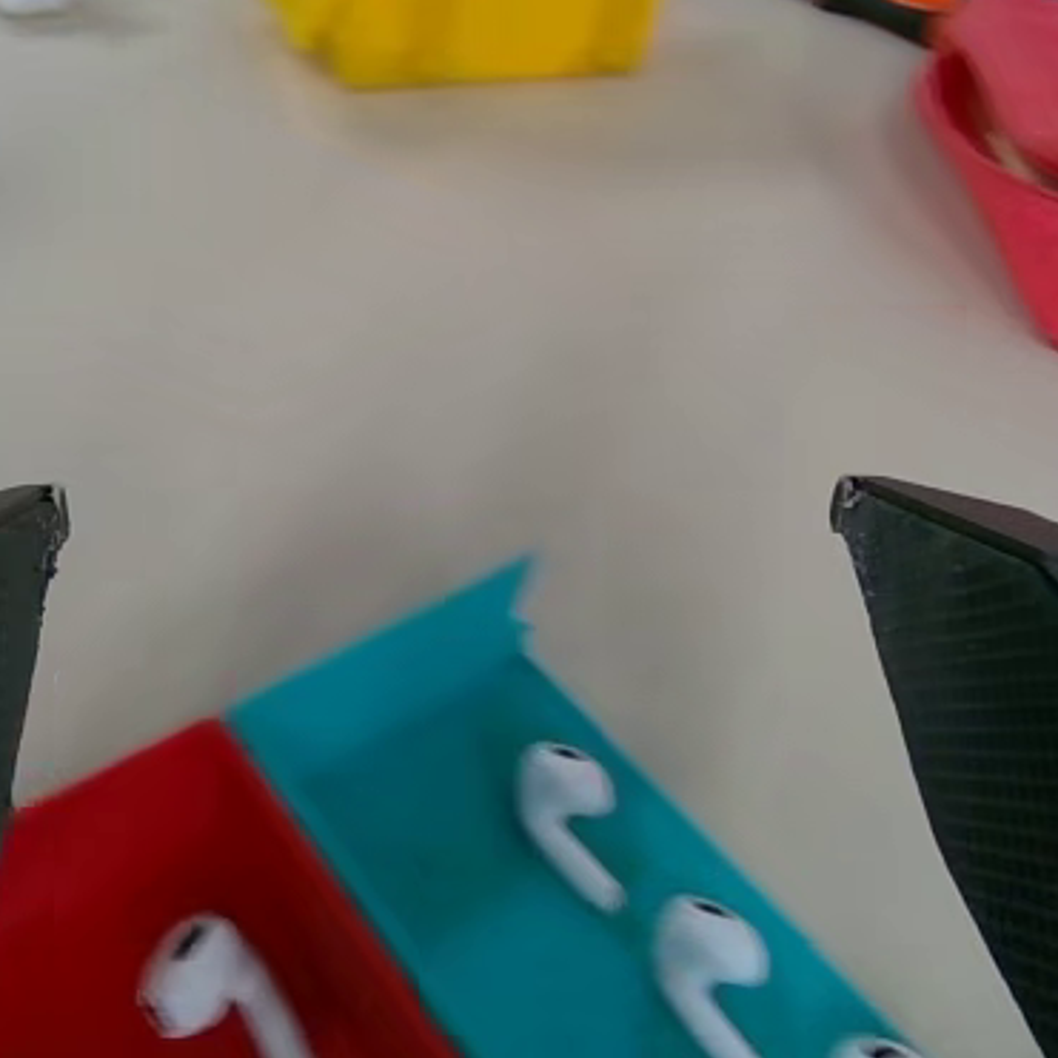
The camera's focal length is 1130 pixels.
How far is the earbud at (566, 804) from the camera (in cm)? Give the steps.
Actual span ≈ 2.5 cm
Edge pixels: (561, 746), (574, 888)
Span in the image = √((574 - 561)² + (888 - 746)²) = 143 px
Depth = focal length · actual span / span in the image = 1130 · 2.5 / 143 = 19.8 cm
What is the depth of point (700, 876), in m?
0.206
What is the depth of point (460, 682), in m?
0.231
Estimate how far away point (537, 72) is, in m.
0.486
